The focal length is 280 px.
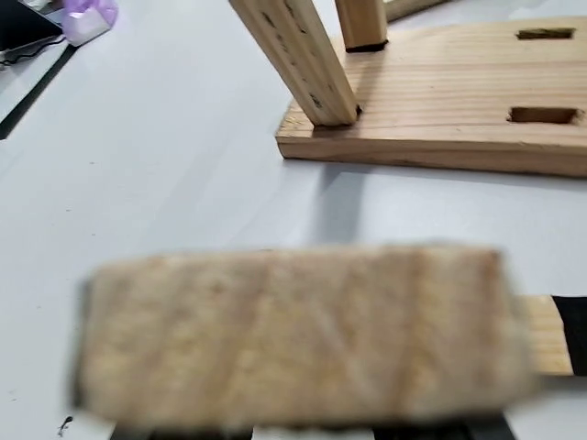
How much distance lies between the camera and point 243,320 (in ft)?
0.21

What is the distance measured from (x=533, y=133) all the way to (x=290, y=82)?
0.509ft

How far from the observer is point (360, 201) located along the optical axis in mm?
212

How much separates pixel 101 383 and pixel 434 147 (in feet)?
0.69

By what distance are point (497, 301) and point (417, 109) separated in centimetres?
18.3

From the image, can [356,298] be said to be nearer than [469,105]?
Yes

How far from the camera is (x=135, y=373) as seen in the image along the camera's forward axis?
6.0 centimetres

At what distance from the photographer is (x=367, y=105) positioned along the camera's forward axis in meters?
0.22

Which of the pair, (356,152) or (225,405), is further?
(356,152)

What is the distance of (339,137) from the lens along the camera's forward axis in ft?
0.71

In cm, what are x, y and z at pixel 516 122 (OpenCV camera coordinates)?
(14.4, -7.7, 18.6)

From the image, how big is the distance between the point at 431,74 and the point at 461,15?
0.13 meters

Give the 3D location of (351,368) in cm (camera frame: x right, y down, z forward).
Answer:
(1.1, 2.8, 6.0)

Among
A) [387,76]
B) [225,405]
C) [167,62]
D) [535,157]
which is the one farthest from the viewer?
[167,62]

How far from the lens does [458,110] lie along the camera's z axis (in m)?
0.20

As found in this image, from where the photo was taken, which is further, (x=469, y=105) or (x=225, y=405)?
(x=469, y=105)

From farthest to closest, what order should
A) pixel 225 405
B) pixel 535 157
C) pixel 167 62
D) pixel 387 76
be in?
pixel 167 62 > pixel 387 76 > pixel 535 157 > pixel 225 405

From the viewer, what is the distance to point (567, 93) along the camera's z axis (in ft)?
0.58

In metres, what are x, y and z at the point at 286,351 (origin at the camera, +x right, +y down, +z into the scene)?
(-0.003, 0.025, 0.062)

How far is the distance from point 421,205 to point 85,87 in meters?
0.56

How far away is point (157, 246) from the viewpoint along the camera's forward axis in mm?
255

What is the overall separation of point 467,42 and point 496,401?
274mm

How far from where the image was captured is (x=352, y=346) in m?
0.06
